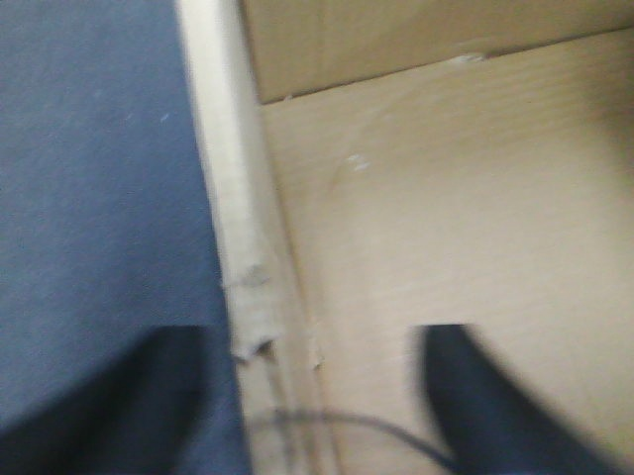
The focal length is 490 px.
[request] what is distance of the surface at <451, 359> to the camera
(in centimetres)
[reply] 9.0 centimeters
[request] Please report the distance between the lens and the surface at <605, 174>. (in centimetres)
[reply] 30.1 centimeters
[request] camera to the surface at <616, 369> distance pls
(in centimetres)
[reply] 26.0 centimeters
